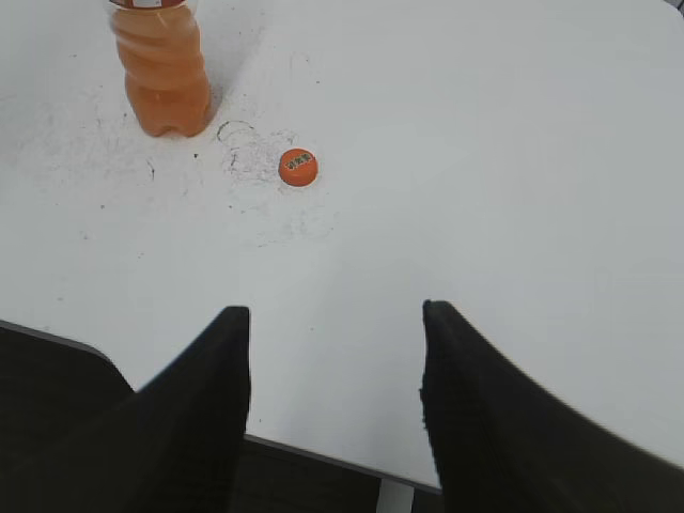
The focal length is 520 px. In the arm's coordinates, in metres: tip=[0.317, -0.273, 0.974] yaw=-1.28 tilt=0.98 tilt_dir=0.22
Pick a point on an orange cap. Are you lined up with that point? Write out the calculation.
Orange cap: at (297, 162)
Spot straight below the gripper: (296, 474)
Error right in the image ≈ -0.005 m
Error up in the image ≈ 0.212 m
Image right, in the arm's axes = (cos(yaw), sin(yaw)) = (cos(-1.28), sin(-1.28)) = (0.287, -0.958)
Image up, in the arm's axes = (-sin(yaw), cos(yaw)) = (0.958, 0.287)
Move = error right × image right + error up × image up = -0.005 × (0.287, -0.958) + 0.212 × (0.958, 0.287) = (0.202, 0.066) m
Goal = tip + move = (0.317, -0.273) + (0.202, 0.066) = (0.519, -0.207) m
Distance to move = √(0.202² + 0.066²) = 0.213 m
Lined up (within 0.02 m)? 0.213 ≥ 0.02, so no
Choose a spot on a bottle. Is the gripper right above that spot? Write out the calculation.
Bottle: at (157, 31)
Spot straight below the gripper: (296, 474)
Error right in the image ≈ -0.099 m
Error up in the image ≈ 0.251 m
Image right, in the arm's axes = (cos(yaw), sin(yaw)) = (cos(-1.28), sin(-1.28)) = (0.287, -0.958)
Image up, in the arm's axes = (-sin(yaw), cos(yaw)) = (0.958, 0.287)
Move = error right × image right + error up × image up = -0.099 × (0.287, -0.958) + 0.251 × (0.958, 0.287) = (0.212, 0.167) m
Goal = tip + move = (0.317, -0.273) + (0.212, 0.167) = (0.529, -0.106) m
Distance to move = √(0.212² + 0.167²) = 0.270 m
Lined up (within 0.02 m)? 0.270 ≥ 0.02, so no
